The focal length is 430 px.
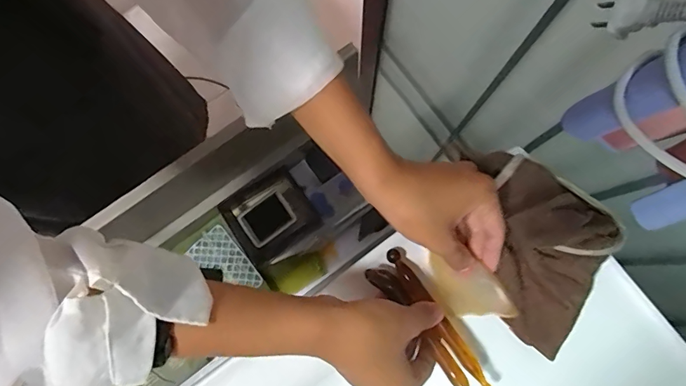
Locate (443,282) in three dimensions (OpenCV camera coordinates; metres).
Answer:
(0.089, 0.079, 0.378)

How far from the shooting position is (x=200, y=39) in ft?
1.020

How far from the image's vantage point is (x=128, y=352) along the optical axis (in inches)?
8.98

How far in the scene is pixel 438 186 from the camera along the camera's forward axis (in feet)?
1.013

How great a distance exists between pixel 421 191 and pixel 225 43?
17.1cm

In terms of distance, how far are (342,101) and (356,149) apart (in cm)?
3.4

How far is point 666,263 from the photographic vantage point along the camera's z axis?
1.295 feet

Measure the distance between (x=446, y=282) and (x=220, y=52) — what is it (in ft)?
0.863

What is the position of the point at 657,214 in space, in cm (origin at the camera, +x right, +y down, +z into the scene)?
(19.2, 1.3, 26.0)

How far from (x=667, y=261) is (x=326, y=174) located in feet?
1.334

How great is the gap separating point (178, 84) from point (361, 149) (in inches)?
29.25

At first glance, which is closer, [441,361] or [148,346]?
[148,346]

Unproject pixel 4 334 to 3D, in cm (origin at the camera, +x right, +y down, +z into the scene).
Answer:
(-17.3, 7.2, 21.8)

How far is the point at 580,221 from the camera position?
359mm

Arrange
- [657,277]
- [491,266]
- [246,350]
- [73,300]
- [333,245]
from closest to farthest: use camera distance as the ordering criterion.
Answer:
[73,300], [246,350], [491,266], [657,277], [333,245]

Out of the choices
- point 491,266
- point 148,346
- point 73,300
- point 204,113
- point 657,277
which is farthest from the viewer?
point 204,113

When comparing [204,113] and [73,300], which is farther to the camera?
[204,113]

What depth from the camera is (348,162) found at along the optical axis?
306mm

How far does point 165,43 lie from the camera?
88.0 cm

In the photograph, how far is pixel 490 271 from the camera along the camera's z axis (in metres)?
0.360

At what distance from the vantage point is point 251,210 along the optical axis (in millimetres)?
599

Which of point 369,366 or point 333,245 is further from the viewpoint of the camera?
point 333,245

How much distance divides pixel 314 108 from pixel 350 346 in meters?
0.162
